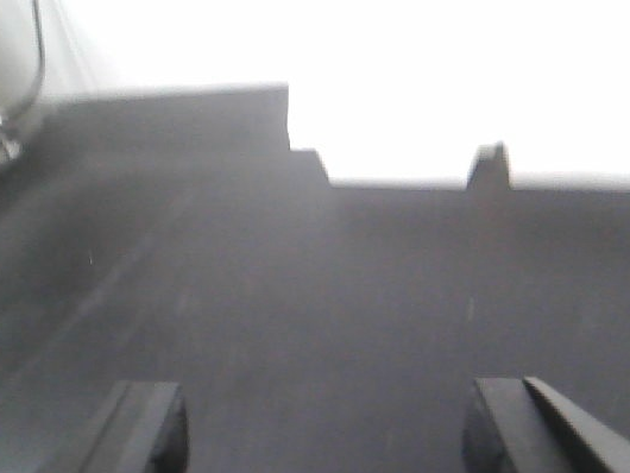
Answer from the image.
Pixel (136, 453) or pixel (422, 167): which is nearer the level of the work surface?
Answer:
It's pixel (422, 167).
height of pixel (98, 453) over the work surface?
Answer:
It's 19.3 centimetres up.
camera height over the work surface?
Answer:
The camera is at 26.0 centimetres.
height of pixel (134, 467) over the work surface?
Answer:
It's 19.2 centimetres up.
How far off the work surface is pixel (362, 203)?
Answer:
It's 0.0 centimetres up.
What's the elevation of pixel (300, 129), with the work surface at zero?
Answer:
It's 6.3 centimetres up.
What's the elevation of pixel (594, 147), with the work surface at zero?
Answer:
It's 4.0 centimetres up.
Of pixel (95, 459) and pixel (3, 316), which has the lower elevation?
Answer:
Pixel (3, 316) is lower.
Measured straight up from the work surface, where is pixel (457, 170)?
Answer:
Its height is 1.6 centimetres.
